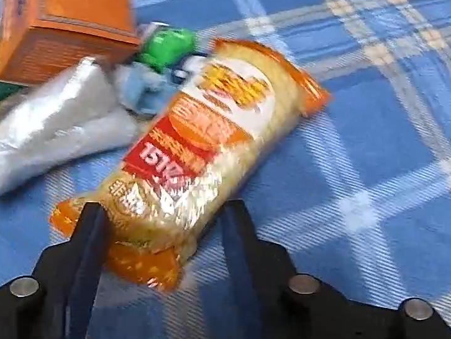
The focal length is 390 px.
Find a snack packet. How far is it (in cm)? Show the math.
Location: (209, 137)
Opposite edges: (151, 125), (234, 193)
Apparent span = √((234 - 151)² + (193 - 125)²) = 107 px
Actual span ≈ 3.5 cm
Depth = focal length · actual span / apparent span = 390 · 3.5 / 107 = 12.8 cm
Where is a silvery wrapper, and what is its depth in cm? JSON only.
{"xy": [47, 134], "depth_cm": 13.3}
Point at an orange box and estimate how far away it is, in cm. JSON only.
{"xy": [69, 7], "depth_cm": 12.6}
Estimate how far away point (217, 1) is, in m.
0.201
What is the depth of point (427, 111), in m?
0.136
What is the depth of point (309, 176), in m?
0.131
